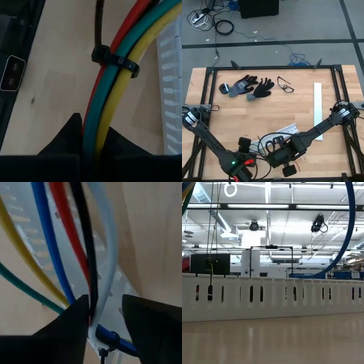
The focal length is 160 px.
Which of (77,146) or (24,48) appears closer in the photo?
(77,146)

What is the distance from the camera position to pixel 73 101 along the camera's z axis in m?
0.227

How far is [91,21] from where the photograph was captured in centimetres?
22.3

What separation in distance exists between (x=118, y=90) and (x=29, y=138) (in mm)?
200

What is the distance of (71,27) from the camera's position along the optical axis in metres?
0.223

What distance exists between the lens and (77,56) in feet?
0.737

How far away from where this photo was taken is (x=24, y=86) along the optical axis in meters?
0.225

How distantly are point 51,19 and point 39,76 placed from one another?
0.263 ft

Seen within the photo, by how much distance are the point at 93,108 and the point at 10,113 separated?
0.198 meters

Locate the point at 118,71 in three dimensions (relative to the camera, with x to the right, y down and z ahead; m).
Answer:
(0.011, -0.008, 0.068)

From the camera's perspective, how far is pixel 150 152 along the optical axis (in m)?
0.229

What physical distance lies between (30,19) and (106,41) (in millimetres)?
109

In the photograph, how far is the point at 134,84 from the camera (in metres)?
0.226

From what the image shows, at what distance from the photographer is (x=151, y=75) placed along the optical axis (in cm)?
22.6

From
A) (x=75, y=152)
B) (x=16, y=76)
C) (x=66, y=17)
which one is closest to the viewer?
(x=75, y=152)

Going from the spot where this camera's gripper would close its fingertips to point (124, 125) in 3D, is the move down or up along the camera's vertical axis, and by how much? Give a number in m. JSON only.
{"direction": "down", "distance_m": 0.028}

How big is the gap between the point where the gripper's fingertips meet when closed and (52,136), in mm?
136

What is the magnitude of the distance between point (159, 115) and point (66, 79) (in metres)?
0.130

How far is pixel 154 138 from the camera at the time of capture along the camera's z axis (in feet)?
0.749

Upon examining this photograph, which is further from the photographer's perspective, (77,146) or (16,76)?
(16,76)

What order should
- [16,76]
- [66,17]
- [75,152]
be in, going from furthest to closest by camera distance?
[66,17] → [16,76] → [75,152]

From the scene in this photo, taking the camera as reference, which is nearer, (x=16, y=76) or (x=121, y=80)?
(x=121, y=80)

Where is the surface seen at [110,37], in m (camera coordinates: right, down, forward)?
(0.026, -0.071, 0.224)

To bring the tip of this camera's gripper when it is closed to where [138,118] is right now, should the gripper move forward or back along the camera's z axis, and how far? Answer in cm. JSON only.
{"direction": "forward", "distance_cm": 11.8}

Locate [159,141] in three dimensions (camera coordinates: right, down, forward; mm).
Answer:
(88, 66, 228)

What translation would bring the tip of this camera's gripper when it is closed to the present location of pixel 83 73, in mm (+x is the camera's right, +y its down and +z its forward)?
(-6, -42, 116)

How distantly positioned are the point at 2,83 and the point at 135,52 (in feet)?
0.508
